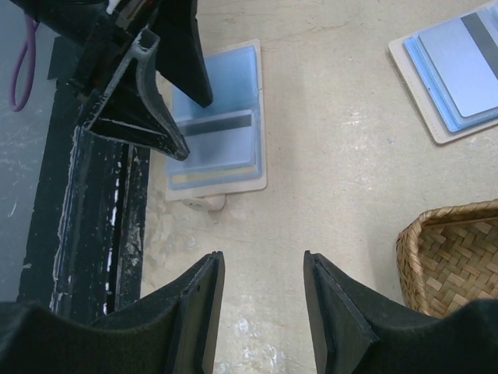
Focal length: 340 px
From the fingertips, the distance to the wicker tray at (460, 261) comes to 170 millimeters.
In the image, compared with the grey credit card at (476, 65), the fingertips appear lower.
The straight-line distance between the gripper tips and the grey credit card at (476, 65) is 247 millimeters.
